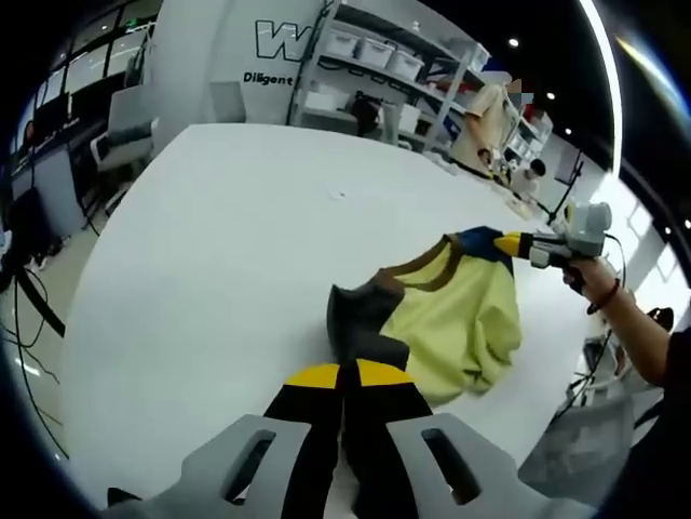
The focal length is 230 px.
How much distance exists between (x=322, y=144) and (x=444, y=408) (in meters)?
0.801

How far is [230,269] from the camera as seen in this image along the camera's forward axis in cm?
25.8

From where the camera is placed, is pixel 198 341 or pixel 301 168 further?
pixel 301 168

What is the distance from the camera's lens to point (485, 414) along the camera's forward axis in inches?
7.97

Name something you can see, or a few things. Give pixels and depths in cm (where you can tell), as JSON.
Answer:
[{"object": "garment", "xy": [459, 324], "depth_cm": 24.8}, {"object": "person", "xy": [486, 112], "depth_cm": 111.3}, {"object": "black sleeve", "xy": [362, 318]}, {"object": "brown collar", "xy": [422, 270], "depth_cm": 32.5}, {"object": "white table", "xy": [216, 237], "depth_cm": 28.8}]

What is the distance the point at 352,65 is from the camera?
1.861 metres

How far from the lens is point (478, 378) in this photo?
219mm

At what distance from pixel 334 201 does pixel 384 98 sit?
2.647m

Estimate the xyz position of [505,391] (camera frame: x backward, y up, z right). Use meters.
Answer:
(-0.232, -0.192, 0.225)

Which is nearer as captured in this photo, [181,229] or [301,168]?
[181,229]

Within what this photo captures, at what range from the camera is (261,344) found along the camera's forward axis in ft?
0.681

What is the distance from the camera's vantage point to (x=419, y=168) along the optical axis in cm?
88.8

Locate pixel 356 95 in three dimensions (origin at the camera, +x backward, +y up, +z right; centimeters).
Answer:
(-215.8, 188.5, 7.3)

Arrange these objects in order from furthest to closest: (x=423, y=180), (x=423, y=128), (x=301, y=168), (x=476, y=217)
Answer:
(x=423, y=128)
(x=423, y=180)
(x=476, y=217)
(x=301, y=168)

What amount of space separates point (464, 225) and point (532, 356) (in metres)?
0.402

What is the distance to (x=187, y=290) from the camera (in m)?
0.216

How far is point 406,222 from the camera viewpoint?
477 mm

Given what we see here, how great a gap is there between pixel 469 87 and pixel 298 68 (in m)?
2.257
